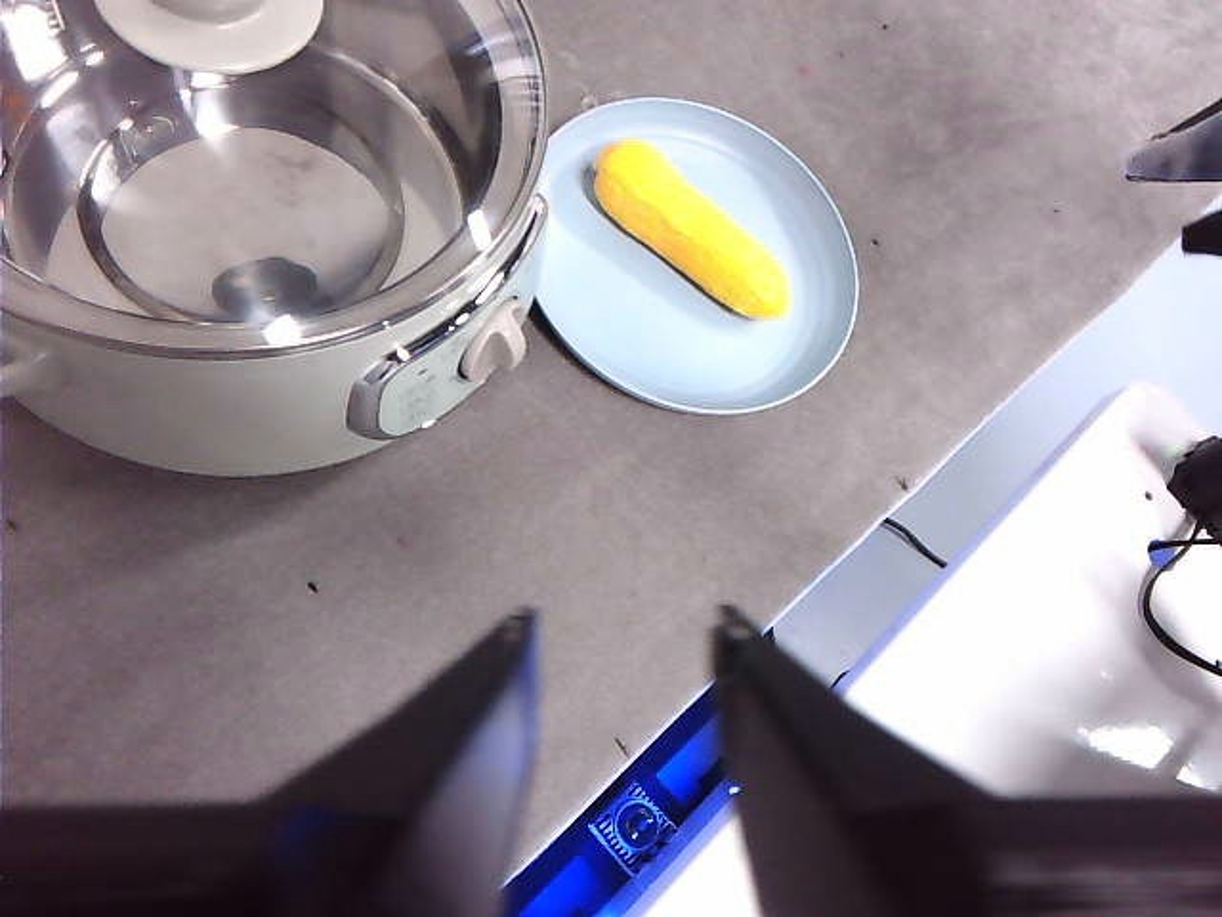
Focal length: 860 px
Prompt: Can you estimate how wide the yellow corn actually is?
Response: 4.0 cm.

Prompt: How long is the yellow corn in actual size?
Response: 13.6 cm.

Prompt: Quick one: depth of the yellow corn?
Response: 47.4 cm.

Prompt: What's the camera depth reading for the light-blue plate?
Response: 47.3 cm.

